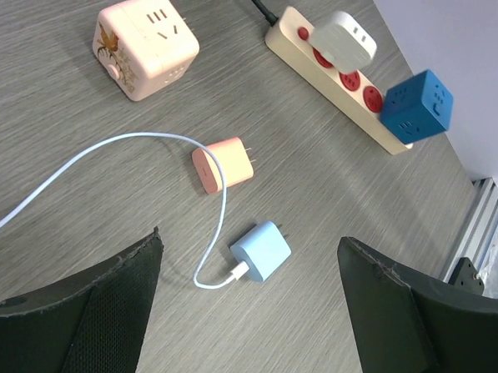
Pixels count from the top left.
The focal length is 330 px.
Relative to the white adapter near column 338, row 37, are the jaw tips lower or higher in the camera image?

lower

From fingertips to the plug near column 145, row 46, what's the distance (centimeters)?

18.2

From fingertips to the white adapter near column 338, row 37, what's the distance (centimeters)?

28.9

